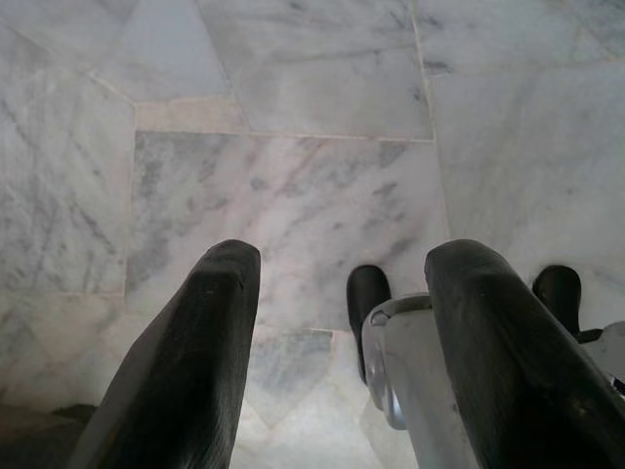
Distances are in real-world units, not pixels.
| Euclidean pixel (275, 138)–pixel (91, 110) | 12.7 in |
| d(pixel (465, 161), pixel (108, 237)) | 23.6 in |
| pixel (272, 449) z distance from camera | 25.4 in |
| pixel (108, 237) distance from viewpoint | 26.4 in |
